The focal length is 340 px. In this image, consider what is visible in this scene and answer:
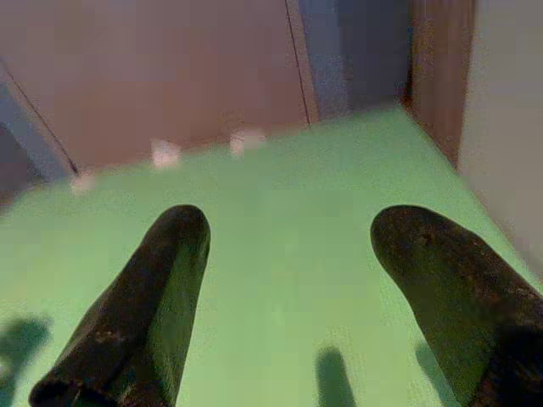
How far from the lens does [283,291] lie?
0.865ft

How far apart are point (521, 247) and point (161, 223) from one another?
25.9 centimetres

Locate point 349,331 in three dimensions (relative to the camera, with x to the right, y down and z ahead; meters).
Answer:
(0.049, 0.086, 0.225)

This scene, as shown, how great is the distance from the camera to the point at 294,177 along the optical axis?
39.8cm

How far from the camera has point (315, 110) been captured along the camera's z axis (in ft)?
3.372

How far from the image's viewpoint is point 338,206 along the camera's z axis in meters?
0.334

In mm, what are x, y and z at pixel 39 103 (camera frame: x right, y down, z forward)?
(-708, -288, 1025)

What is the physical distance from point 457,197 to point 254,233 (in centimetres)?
18.8

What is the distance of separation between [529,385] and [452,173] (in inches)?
12.45

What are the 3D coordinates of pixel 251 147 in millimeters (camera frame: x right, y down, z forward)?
(-32, -73, 489)

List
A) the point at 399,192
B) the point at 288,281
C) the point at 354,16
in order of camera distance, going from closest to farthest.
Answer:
the point at 288,281, the point at 399,192, the point at 354,16

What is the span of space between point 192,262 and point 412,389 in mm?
166

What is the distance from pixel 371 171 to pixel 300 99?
695mm

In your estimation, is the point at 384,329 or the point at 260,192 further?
the point at 260,192

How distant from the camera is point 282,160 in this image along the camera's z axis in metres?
0.439

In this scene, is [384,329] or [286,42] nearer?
[384,329]

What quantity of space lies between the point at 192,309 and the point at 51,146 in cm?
123.6

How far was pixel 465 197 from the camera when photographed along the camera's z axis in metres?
0.304

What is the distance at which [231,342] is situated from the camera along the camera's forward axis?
238 mm

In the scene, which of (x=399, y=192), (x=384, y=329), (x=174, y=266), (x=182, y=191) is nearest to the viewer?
(x=174, y=266)

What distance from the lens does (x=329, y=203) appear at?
0.342 meters

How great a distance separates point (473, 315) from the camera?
0.064 m

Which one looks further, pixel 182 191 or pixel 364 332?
pixel 182 191
